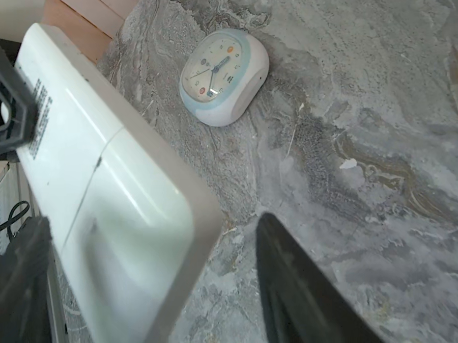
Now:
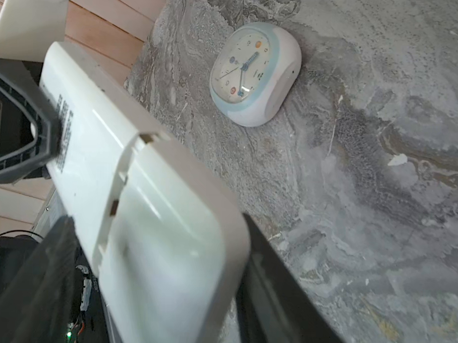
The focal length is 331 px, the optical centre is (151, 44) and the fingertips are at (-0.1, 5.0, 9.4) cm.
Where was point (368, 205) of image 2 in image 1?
[319, 203]
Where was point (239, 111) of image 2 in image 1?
[207, 110]
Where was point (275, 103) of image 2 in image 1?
[241, 105]
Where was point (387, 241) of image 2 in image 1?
[334, 236]
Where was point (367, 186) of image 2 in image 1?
[320, 186]
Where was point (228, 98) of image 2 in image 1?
[197, 97]
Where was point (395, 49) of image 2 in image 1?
[353, 66]
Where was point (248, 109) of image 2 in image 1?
[216, 109]
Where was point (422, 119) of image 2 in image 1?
[372, 129]
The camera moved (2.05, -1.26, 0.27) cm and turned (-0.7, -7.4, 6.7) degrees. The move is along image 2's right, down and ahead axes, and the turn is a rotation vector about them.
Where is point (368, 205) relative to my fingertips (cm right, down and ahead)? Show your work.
In image 1: (319, 203)
Lens distortion: small
Without the rotation = (319, 203) rotated by (0.7, 7.4, -6.7) degrees = (395, 186)
Parallax in x = 395 − 368 = 27 px
Pixels from centre = 395 − 151 = 244 px
Depth = (focal length × move right − pixels from centre × move ahead) / parallax = (331 × 2.05 − 244 × 0.27) / 27 = (678.55 − 65.88) / 27 = 612.67 / 27 = 22.7 cm
Right of the camera ≈ 15.0 cm
Down from the camera ≈ 10.5 cm
Offset = (right, down, depth) − fingertips = (15.0, 10.5, 22.7) − (-0.1, 5.0, 9.4) = (15.1, 5.5, 13.3) cm
Would closing now pinch that exact spot? no
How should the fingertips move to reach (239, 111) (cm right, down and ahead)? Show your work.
In image 1: (207, 110)
Lens distortion: small
Without the rotation = (207, 110) rotated by (0.7, 7.4, -6.7) degrees = (259, 98)
Parallax in x = 259 − 239 = 20 px
Pixels from centre = 259 − 151 = 108 px
Depth = (focal length × move right − pixels from centre × move ahead) / parallax = (331 × 2.05 − 108 × 0.27) / 20 = (678.55 − 29.16) / 20 = 649.39 / 20 = 32.5 cm
Right of the camera ≈ 8.6 cm
Down from the camera ≈ 6.2 cm
Offset = (right, down, depth) − fingertips = (8.6, 6.2, 32.5) − (-0.1, 5.0, 9.4) = (8.7, 1.2, 23.1) cm
Would closing now pinch that exact spot? no
